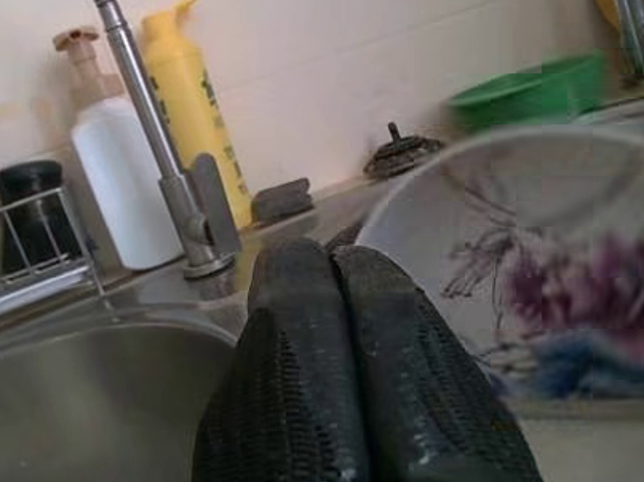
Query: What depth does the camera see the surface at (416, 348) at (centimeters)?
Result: 6.8 cm
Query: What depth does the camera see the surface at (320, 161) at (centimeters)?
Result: 59.2 cm
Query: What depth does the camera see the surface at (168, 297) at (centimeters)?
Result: 42.0 cm
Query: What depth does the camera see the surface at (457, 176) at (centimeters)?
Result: 26.6 cm
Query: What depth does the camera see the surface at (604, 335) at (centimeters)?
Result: 26.0 cm
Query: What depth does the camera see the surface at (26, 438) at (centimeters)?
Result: 41.1 cm
